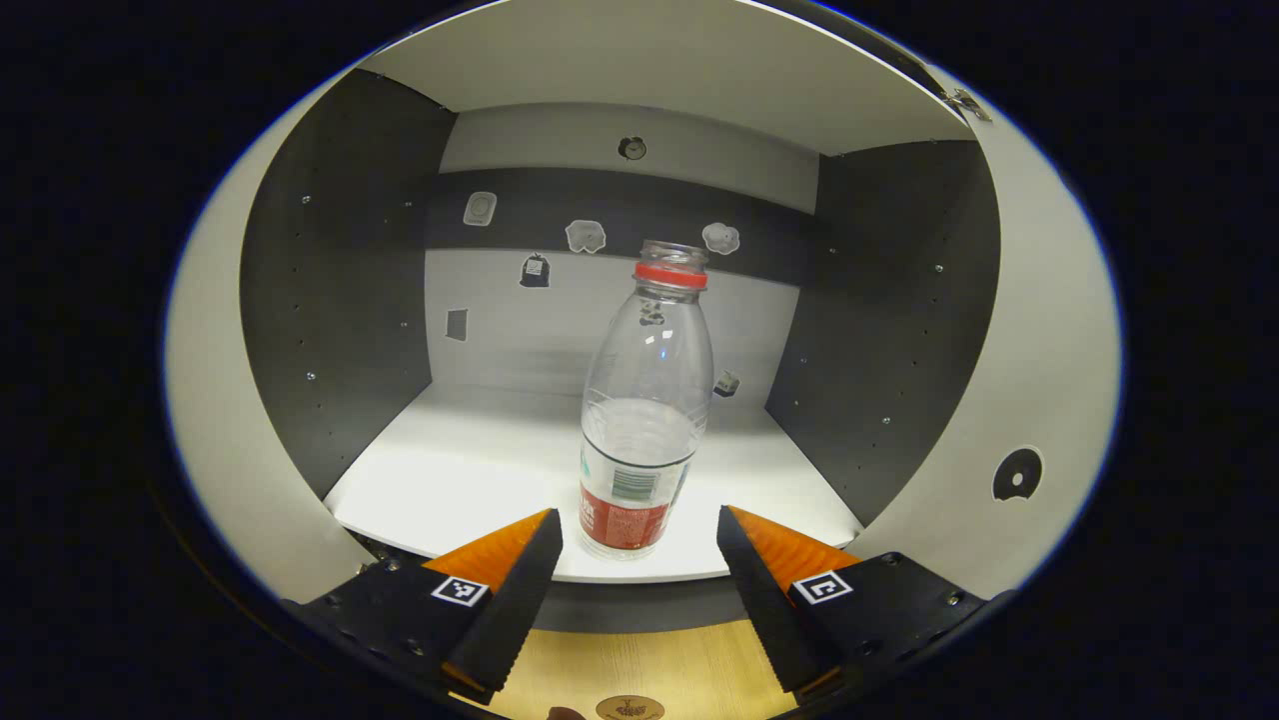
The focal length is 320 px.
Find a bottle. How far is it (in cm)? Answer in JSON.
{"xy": [650, 378], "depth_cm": 12.5}
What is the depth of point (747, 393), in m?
0.442
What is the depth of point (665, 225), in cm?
33.2
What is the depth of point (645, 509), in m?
0.149
